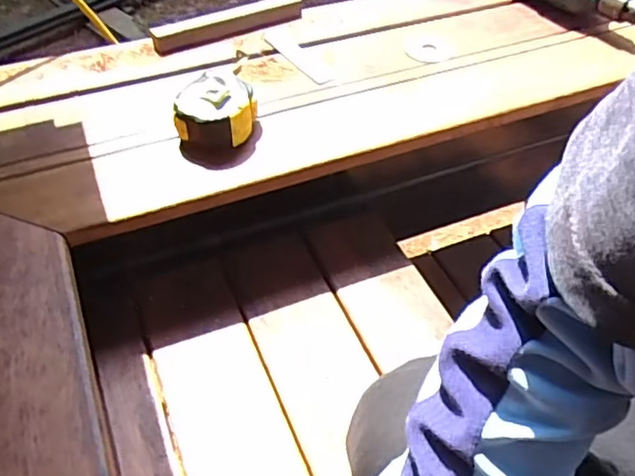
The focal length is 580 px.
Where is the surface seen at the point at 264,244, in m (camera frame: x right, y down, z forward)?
(-0.057, 0.007, 0.621)

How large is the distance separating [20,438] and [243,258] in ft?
0.963

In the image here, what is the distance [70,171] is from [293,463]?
32.1cm

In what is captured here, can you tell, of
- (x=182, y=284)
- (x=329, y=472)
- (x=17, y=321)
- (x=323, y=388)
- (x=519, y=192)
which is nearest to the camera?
(x=17, y=321)

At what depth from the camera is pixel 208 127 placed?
0.526 metres

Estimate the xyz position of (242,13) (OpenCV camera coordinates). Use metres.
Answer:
(-0.090, -0.267, 0.699)

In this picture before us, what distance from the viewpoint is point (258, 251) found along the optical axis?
0.617m

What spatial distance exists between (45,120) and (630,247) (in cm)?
56.1

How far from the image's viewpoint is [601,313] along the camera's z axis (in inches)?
7.65

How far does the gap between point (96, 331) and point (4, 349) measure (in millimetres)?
135

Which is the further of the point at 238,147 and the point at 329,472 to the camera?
the point at 238,147

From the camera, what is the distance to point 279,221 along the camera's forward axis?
621 millimetres

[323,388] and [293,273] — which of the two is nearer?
[323,388]

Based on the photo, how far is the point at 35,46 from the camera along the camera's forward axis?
199.0 centimetres

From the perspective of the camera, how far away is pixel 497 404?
24.5 cm

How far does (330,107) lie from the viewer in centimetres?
61.4

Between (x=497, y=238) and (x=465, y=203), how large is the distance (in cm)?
9.9

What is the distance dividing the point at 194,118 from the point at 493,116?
11.82 inches

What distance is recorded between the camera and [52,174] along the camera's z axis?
52.3 cm

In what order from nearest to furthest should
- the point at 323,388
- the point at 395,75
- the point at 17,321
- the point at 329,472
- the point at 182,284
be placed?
the point at 17,321, the point at 329,472, the point at 323,388, the point at 182,284, the point at 395,75

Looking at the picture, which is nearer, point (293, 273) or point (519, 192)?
point (293, 273)

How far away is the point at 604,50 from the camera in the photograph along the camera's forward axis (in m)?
0.680

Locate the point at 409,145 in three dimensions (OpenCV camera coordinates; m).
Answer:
(0.089, -0.090, 0.568)
